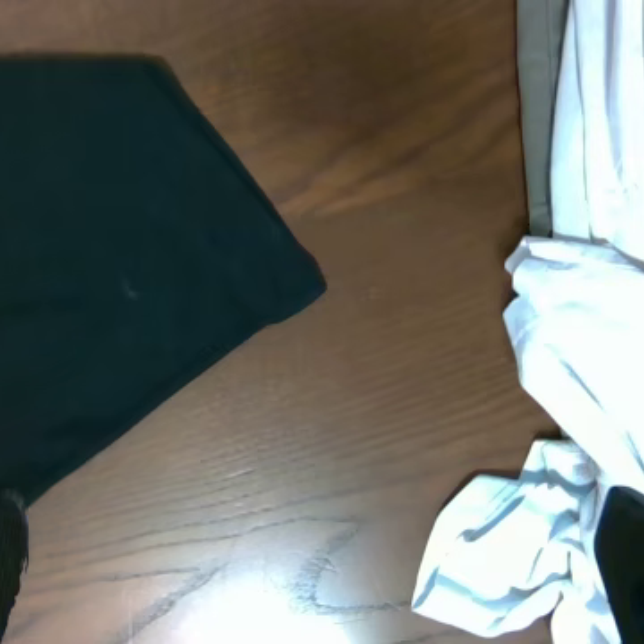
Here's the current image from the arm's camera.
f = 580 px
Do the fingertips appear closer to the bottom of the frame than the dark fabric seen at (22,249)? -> yes
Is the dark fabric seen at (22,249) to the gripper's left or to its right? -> left
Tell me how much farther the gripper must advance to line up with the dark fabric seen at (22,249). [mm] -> around 264 millimetres
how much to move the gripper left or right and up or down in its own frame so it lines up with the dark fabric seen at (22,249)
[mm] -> 176 millimetres left, 36 millimetres down
